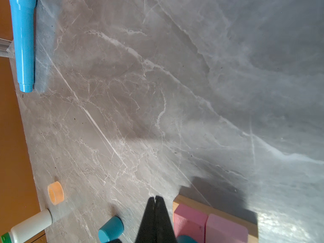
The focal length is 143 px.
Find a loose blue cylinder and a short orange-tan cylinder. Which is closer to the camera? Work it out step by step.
Loose blue cylinder: pixel (111, 228), depth ~ 22.1 cm
Short orange-tan cylinder: pixel (55, 192), depth ~ 35.9 cm
Depths: 22.1 < 35.9
Answer: loose blue cylinder
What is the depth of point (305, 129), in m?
0.098
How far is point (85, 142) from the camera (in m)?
0.267
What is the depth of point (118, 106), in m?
0.201
